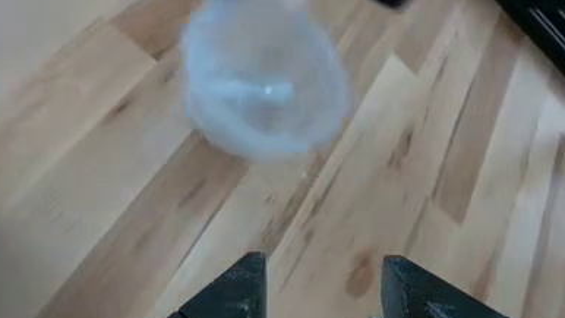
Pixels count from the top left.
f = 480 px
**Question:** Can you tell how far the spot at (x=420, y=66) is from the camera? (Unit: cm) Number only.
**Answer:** 44.6

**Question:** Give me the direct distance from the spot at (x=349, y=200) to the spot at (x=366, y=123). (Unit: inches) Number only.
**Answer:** 2.8

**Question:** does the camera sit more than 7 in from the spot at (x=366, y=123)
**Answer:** yes

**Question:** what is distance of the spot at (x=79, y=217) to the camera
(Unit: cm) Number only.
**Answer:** 25.3

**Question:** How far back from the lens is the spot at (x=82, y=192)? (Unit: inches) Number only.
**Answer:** 10.2

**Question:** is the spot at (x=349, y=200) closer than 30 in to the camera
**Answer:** yes

